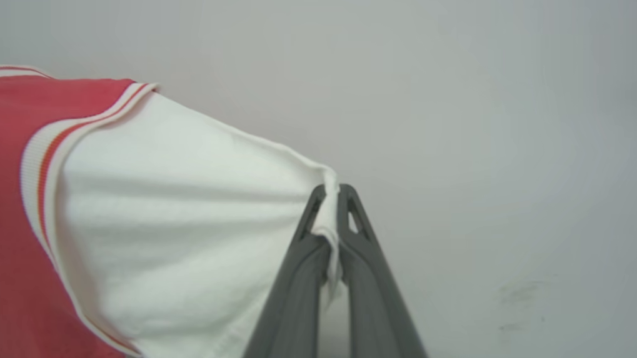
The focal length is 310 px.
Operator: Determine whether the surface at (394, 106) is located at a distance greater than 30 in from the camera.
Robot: Nope
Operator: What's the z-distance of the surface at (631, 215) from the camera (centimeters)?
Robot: 46.6 cm
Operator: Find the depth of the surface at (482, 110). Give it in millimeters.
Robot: 402 mm
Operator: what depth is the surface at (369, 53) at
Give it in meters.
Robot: 0.376 m
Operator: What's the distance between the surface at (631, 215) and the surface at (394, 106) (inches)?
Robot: 17.5 in
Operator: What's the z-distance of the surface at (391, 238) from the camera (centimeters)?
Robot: 49.1 cm
